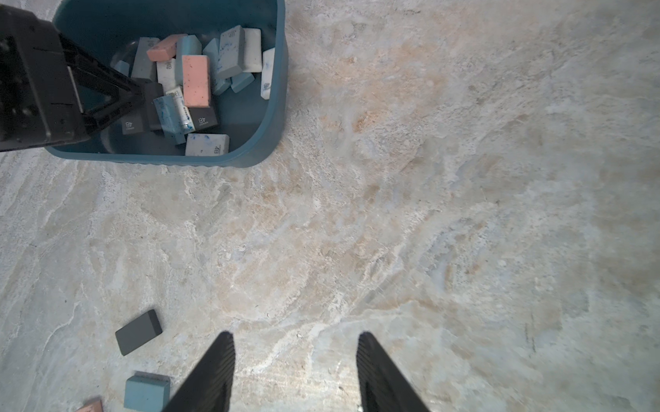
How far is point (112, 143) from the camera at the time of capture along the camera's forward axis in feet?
0.888

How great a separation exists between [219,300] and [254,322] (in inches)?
1.61

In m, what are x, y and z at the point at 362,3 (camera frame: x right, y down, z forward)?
(0.031, -0.189, 0.262)

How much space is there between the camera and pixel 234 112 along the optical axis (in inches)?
10.27

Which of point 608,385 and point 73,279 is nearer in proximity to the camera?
point 608,385

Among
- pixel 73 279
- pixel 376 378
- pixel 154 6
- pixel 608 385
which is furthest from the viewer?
pixel 73 279

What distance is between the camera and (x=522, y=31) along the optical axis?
24.7 centimetres

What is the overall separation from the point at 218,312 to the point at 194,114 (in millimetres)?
187

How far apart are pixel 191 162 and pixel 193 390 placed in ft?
0.548

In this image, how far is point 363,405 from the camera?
0.092 meters

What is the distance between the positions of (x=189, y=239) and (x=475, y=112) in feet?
0.963

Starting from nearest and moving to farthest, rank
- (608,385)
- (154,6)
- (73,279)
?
1. (608,385)
2. (154,6)
3. (73,279)

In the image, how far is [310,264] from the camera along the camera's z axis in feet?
0.802

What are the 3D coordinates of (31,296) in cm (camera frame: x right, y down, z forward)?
(-35.3, 10.1, 26.9)

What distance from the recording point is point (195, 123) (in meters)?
0.251

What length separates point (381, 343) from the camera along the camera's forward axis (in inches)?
9.21

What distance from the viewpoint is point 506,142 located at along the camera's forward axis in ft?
0.786

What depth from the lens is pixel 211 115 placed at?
0.824 feet

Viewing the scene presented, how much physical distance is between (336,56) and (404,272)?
20.3 centimetres

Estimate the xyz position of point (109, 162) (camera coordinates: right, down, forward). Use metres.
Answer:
(-0.259, -0.047, 0.275)

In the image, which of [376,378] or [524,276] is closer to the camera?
[376,378]

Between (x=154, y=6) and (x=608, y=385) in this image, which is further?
(x=154, y=6)
